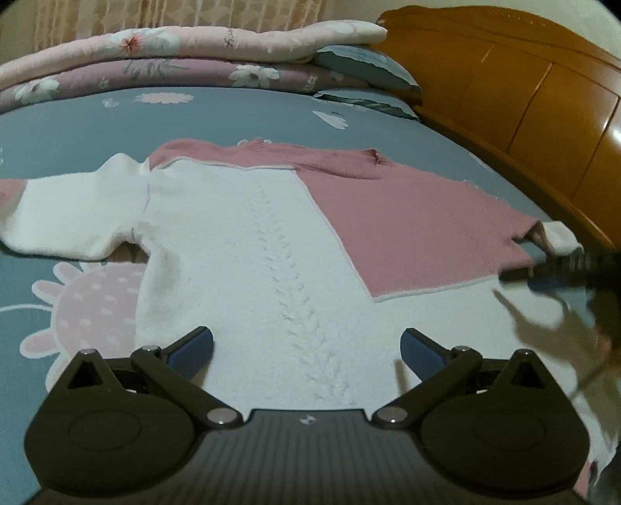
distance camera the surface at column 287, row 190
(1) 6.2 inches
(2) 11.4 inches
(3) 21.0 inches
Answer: (2) 11.4 inches
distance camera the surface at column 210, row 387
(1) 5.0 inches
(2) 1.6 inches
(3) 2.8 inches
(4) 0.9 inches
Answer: (1) 5.0 inches
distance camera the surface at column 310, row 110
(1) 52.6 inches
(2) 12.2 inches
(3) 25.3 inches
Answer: (3) 25.3 inches
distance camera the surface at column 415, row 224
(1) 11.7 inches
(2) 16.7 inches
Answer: (1) 11.7 inches
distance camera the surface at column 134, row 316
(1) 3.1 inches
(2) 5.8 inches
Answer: (2) 5.8 inches
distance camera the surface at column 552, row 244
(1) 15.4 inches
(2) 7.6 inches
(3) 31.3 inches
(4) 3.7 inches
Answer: (1) 15.4 inches
